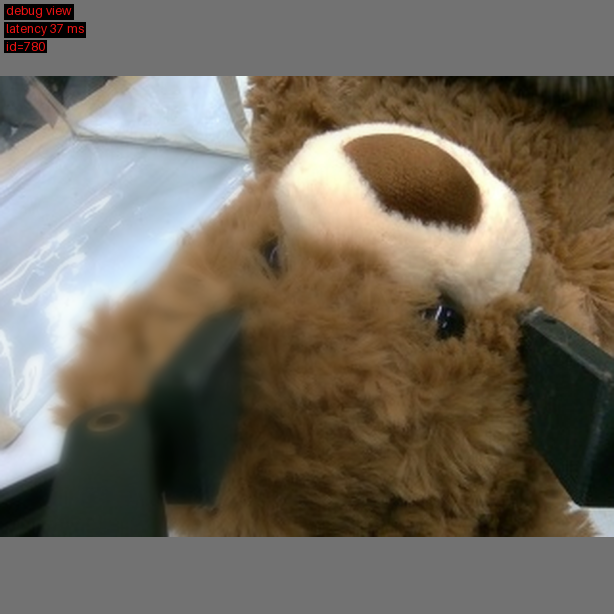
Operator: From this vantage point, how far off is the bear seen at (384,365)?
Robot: approx. 7 centimeters
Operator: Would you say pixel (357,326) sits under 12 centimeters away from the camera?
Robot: yes
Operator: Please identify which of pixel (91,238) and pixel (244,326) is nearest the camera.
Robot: pixel (244,326)
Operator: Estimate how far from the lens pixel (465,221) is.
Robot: approx. 7 centimeters
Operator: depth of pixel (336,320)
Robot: approx. 7 centimeters
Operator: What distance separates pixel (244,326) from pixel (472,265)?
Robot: approx. 4 centimeters
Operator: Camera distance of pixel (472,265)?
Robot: approx. 7 centimeters
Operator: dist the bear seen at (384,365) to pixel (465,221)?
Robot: approx. 3 centimeters
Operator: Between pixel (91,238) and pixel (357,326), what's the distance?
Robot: approx. 28 centimeters
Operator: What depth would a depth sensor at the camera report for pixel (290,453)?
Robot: approx. 8 centimeters
